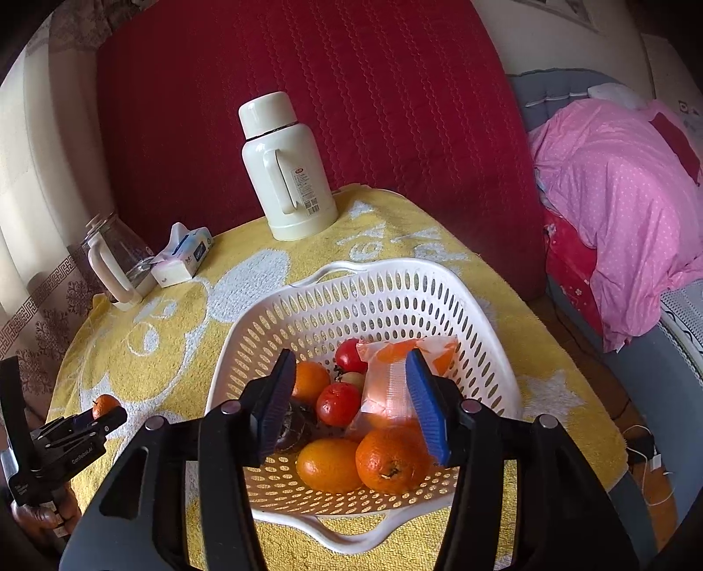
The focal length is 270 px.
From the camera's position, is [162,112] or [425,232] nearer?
[425,232]

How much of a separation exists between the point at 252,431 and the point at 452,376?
0.137 m

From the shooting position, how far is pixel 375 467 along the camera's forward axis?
106 millimetres

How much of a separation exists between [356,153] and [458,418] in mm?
914

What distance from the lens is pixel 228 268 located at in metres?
0.422

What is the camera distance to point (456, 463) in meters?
0.061

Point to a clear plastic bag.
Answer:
[391,382]

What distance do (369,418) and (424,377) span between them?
6.4cm

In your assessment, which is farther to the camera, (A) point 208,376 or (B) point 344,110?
(B) point 344,110

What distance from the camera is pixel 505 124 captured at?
2.535ft

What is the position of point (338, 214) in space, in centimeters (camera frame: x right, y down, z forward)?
(-1.8, -13.0, 46.4)

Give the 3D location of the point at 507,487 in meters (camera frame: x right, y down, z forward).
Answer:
(0.098, 0.122, 0.110)

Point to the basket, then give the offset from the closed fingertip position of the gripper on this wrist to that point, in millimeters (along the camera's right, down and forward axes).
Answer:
(374, 290), offset (19, -35, 78)

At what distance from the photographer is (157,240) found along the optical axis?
0.926m

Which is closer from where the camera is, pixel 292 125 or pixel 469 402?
pixel 469 402

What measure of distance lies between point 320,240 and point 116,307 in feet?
1.560

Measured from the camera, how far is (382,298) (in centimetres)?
20.6

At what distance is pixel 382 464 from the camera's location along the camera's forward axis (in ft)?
0.347

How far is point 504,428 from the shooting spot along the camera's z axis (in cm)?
7.0
